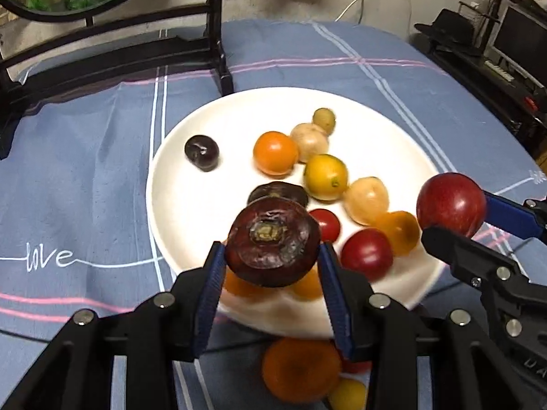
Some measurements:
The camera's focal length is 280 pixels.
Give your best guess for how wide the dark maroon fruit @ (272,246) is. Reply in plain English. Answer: Close to 0.039 metres.
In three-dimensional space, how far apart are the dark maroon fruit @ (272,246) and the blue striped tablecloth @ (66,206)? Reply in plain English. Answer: Straight line: 0.215 metres.
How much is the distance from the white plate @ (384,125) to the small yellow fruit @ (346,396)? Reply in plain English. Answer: Around 0.255 metres.
